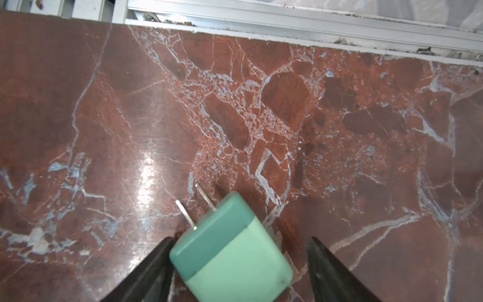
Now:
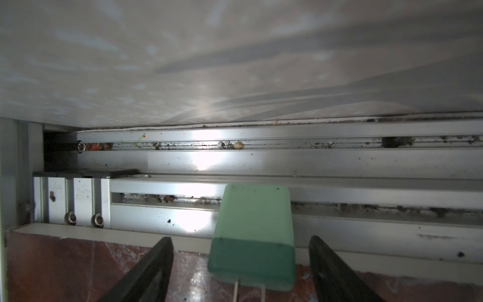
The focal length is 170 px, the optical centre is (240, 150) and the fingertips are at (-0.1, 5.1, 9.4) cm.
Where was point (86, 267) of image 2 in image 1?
[94, 48]
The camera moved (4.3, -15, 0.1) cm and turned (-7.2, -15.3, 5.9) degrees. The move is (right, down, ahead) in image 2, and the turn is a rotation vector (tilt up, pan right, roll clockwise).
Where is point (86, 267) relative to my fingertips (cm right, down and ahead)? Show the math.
In image 1: (94, 48)
Lens distortion: small
With the camera's turn undone = (94, 48) rotated by (7.2, 15.3, -5.9) degrees = (143, 50)
Shift in y = 50 - 267 = -217 px
Pixels from centre = 50 - 150 = -100 px
Depth = (focal length * move down - pixels from centre * move ahead) / shift = (170 * (-15) - (-100) * 0.1) / (-217) = (-2550 - (-10)) / (-217) = -2540 / (-217) = 11.7 cm
Right of the camera ≈ -10.7 cm
Down from the camera ≈ 7.6 cm
From the fingertips = (right, down, depth) - fingertips = (-10.7, 7.6, 11.7) - (-0.1, 5.1, 9.4) = (-10.6, 2.5, 2.3) cm
Would closing now pinch that exact spot? no
